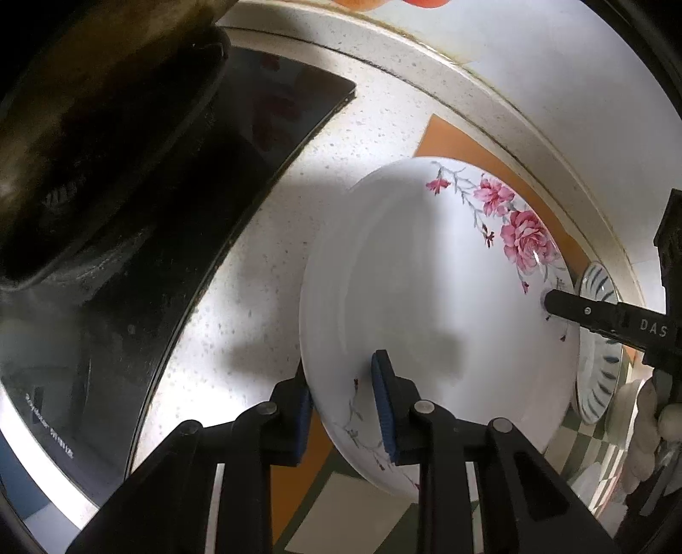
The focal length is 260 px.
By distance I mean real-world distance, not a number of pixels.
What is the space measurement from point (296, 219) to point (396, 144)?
0.105 m

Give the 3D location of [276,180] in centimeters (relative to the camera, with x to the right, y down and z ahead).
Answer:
(-4.3, -6.9, 15.2)

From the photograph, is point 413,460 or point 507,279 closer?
point 413,460

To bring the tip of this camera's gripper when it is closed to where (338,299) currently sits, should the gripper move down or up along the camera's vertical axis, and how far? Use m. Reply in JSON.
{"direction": "up", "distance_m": 0.030}

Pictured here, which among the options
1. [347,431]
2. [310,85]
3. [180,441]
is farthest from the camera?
[310,85]

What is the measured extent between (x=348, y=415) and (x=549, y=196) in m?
0.325

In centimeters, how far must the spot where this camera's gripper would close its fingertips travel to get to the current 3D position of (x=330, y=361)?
2.4

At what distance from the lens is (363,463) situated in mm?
98

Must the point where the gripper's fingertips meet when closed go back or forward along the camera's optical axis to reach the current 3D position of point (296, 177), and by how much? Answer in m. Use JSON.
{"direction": "forward", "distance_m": 0.025}

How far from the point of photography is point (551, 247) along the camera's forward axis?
0.146 m

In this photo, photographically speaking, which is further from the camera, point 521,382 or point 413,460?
point 521,382

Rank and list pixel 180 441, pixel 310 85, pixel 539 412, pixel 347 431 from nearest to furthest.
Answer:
pixel 180 441 → pixel 347 431 → pixel 539 412 → pixel 310 85

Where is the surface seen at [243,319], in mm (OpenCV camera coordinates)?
(-54, 16, 134)

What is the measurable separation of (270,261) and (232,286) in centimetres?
2.5

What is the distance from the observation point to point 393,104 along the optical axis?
191mm

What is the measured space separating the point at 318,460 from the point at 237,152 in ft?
0.656

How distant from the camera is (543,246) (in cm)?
14.9

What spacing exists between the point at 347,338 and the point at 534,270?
142mm

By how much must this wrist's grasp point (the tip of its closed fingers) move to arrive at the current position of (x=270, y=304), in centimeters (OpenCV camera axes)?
(-4.0, -2.7, 0.8)

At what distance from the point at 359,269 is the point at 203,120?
0.161 meters

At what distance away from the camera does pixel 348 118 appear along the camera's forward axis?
0.175 meters

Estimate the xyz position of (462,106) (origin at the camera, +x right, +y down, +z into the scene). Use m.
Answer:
(0.127, -0.197, 0.208)

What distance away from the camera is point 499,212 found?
148 mm

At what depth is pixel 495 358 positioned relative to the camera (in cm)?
14.7

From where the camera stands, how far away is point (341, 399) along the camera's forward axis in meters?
0.107

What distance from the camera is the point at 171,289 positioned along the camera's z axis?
124 millimetres

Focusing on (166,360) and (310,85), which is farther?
(310,85)
